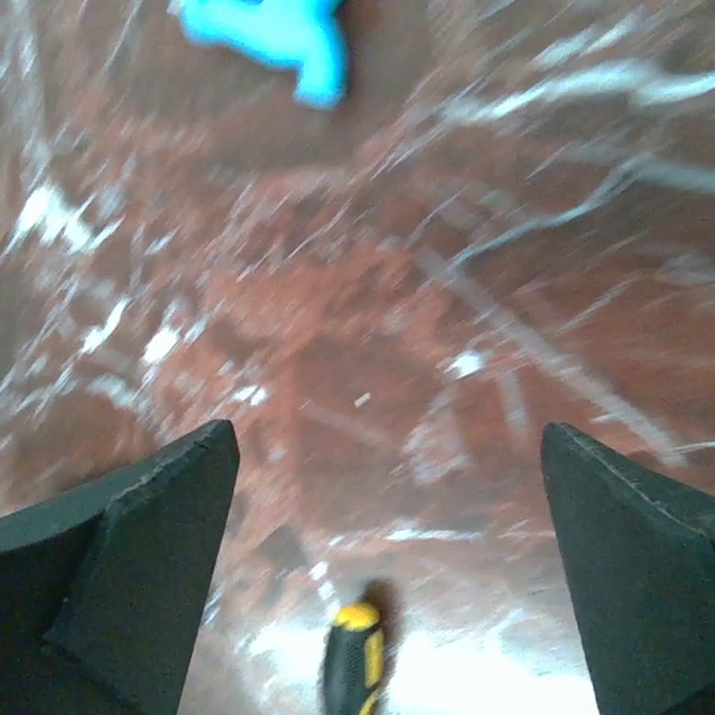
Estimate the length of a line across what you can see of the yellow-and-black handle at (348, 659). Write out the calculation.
Real span ≈ 2.6 cm
Opposite edges: (325, 659), (383, 659)
Span in the image = 383 - 325 = 58 px
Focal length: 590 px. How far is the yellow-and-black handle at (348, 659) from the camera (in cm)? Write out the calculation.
Depth = focal length · real span / span in the image = 590 · 2.6 / 58 = 26.4 cm
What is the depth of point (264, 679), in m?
0.28
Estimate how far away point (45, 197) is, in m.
0.36
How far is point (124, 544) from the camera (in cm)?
9.1
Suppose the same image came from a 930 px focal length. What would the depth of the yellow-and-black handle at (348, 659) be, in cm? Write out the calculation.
Depth = focal length · real span / span in the image = 930 · 2.6 / 58 = 41.7 cm
